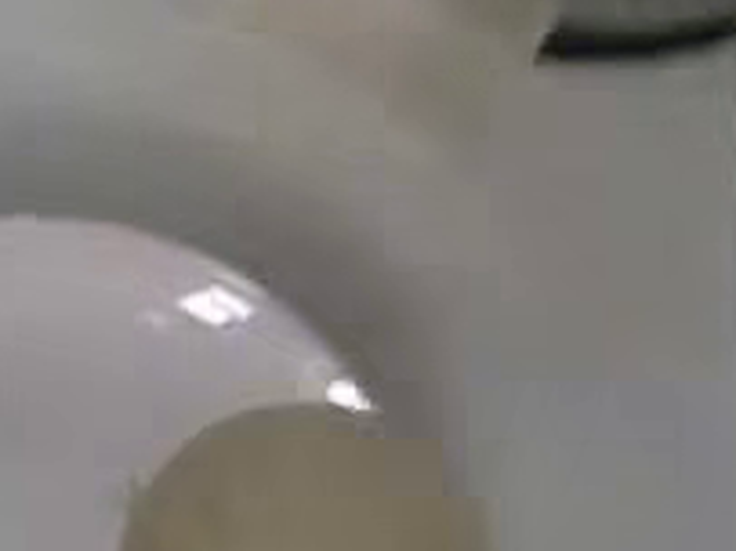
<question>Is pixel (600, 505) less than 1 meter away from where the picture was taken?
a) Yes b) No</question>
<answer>a)</answer>
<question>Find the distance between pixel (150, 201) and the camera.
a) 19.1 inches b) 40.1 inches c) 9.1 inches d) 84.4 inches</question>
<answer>a)</answer>
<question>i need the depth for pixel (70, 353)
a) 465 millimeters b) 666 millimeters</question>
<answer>a)</answer>
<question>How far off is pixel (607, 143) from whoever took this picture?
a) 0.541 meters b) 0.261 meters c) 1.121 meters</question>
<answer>a)</answer>
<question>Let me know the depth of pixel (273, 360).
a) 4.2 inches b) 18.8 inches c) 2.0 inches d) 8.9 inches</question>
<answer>b)</answer>
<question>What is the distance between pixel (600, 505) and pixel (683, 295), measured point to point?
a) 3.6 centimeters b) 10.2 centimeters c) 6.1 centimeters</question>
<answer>b)</answer>
